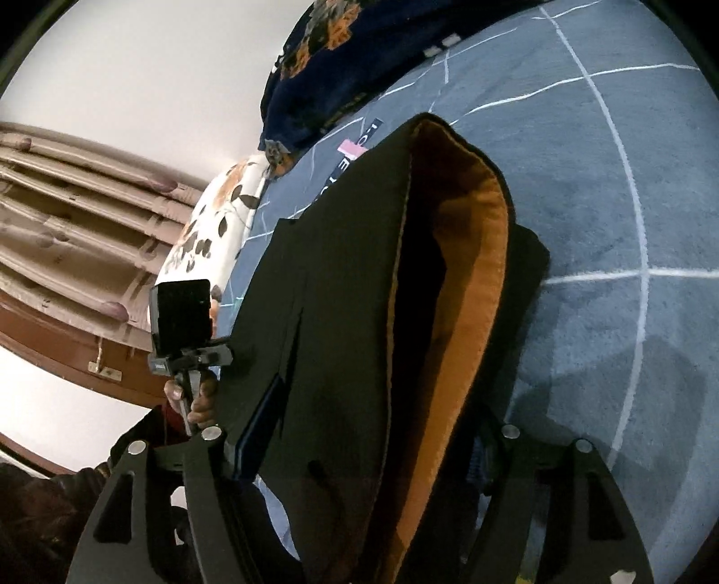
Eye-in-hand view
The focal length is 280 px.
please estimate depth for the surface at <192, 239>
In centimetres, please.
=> 70.1
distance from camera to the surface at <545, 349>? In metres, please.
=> 0.086
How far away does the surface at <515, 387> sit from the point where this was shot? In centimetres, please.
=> 9.1
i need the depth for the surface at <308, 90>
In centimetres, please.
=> 30.5
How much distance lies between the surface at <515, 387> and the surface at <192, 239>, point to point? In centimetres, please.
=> 85.2
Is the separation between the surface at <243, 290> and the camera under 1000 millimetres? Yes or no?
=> Yes
